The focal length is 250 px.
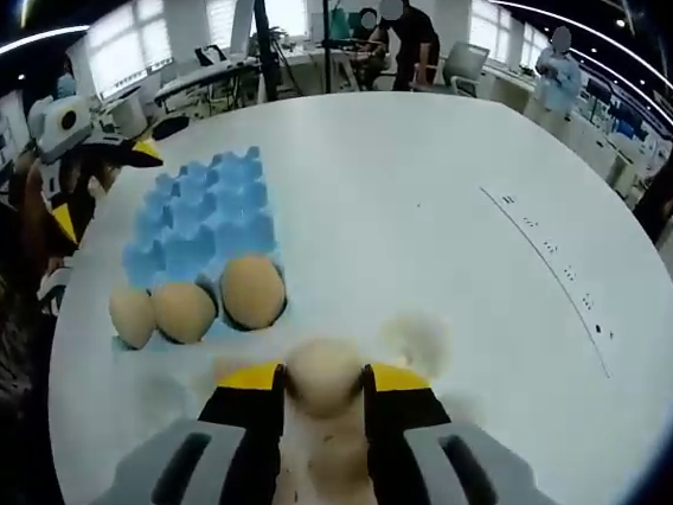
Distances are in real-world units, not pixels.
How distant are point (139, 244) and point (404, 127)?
0.435 meters

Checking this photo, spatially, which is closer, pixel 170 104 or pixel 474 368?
pixel 474 368

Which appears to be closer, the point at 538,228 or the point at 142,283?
the point at 142,283

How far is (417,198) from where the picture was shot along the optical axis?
0.867 ft

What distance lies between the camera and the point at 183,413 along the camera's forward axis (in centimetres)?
9.9

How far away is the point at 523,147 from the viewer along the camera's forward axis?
400 millimetres

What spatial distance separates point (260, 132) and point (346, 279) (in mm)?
333

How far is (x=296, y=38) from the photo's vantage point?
104.19 inches

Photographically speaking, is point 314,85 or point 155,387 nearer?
point 155,387

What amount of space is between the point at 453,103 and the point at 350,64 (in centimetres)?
159.4

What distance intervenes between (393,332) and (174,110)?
161.19 inches

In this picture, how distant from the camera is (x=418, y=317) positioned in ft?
0.573

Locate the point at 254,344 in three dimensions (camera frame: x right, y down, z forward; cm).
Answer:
(-4.5, 5.1, 12.8)

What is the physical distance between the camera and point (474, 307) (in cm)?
17.8

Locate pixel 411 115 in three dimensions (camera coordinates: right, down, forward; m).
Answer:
(0.158, -0.280, 0.444)

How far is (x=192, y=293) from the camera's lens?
5.31 inches

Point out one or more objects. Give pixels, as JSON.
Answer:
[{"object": "blue egg tray", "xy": [196, 222]}]

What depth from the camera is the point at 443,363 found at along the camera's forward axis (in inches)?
5.93
